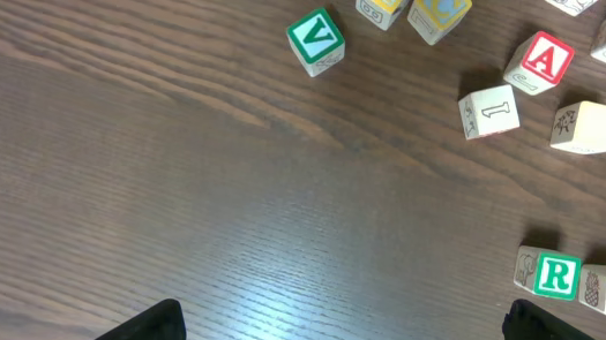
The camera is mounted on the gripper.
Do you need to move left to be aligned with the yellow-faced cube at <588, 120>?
No

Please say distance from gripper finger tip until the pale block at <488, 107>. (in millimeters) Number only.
210

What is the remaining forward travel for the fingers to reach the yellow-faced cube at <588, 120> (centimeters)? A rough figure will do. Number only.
18

